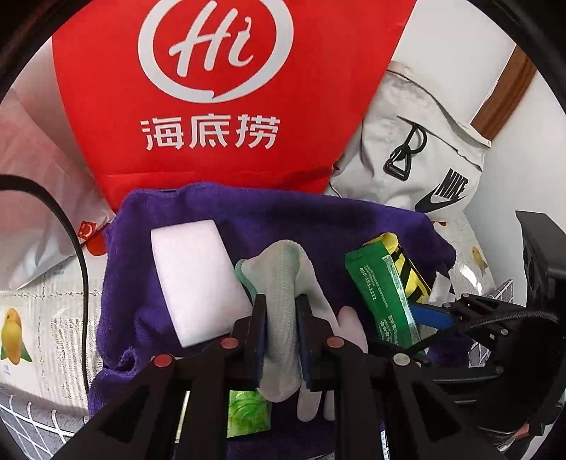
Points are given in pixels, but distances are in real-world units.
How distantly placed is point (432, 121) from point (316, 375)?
0.26 metres

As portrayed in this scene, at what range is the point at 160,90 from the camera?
90 mm

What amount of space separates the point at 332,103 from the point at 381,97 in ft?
0.30

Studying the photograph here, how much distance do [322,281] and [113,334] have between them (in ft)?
0.57

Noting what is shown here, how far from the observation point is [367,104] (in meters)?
0.12

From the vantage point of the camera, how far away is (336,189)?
0.25 meters

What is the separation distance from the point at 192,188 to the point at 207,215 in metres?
0.03

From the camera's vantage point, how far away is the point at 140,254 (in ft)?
0.47

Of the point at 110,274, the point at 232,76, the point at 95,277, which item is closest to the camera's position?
the point at 232,76

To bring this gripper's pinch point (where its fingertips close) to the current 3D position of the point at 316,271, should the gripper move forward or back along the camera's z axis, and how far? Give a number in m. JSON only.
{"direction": "forward", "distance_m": 0.062}

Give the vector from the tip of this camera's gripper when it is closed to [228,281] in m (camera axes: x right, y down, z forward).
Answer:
(-0.031, -0.012, 0.002)

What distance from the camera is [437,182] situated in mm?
205

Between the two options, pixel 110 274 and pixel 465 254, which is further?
pixel 465 254

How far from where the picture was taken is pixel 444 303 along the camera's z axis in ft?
0.47

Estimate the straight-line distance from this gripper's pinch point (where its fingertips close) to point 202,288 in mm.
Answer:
48

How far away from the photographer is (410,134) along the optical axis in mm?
174

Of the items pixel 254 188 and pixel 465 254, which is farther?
pixel 465 254

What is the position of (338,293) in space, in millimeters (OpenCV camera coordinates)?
(54, 43, 187)

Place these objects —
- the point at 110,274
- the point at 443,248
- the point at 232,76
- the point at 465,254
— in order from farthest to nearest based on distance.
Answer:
1. the point at 465,254
2. the point at 443,248
3. the point at 110,274
4. the point at 232,76

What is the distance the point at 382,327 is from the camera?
0.486 ft

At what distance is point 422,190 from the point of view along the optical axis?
209mm

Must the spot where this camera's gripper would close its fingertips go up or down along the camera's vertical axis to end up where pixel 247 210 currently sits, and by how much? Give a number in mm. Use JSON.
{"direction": "up", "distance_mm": 65}

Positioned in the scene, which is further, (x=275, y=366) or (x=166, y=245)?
(x=166, y=245)

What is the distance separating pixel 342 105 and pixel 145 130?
0.446 feet

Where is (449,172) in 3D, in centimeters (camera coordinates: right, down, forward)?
(21.6, -9.3, 20.1)

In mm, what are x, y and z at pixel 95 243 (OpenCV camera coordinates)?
(-177, -1, 154)

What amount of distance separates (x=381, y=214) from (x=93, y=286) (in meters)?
0.30
